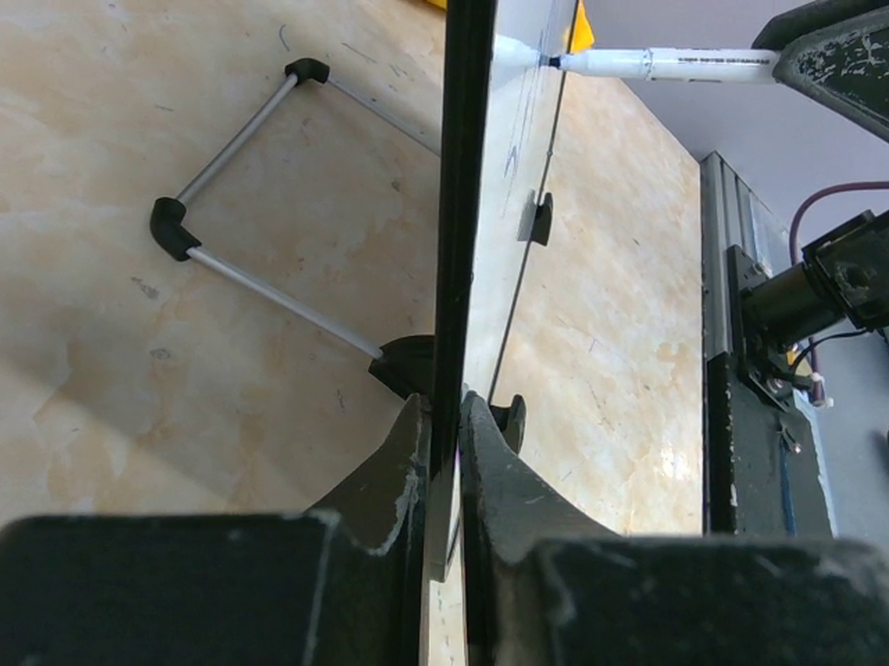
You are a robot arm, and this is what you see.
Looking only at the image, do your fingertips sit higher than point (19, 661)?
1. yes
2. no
1. yes
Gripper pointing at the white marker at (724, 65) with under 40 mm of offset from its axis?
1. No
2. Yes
1. No
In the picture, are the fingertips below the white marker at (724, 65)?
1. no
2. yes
2. yes
